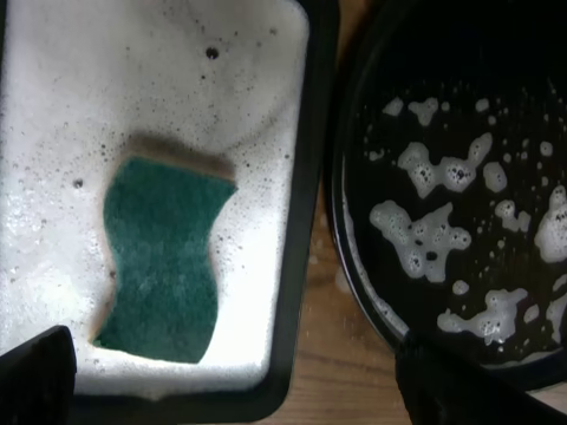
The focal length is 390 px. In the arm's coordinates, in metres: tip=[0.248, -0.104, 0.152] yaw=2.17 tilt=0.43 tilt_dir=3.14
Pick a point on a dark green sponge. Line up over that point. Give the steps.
Dark green sponge: at (164, 200)
Going straight down, the gripper lands at: (177, 247)
Error right in the picture ≈ -0.007 m
Error up in the picture ≈ 0.028 m
Picture right, in the arm's axes = (cos(yaw), sin(yaw)) = (cos(2.17), sin(2.17)) = (-0.564, 0.826)
Picture up, in the arm's axes = (-sin(yaw), cos(yaw)) = (-0.826, -0.564)
Move = error right · picture right + error up · picture up = -0.007 · (-0.564, 0.826) + 0.028 · (-0.826, -0.564) = (-0.019, -0.022) m
New position = tip + move = (0.248, -0.104) + (-0.019, -0.022) = (0.229, -0.126) m
Distance to move = √((-0.019)² + (-0.022)²) = 0.029 m
Lined up already (within 0.02 m)? 0.029 ≥ 0.02, so no
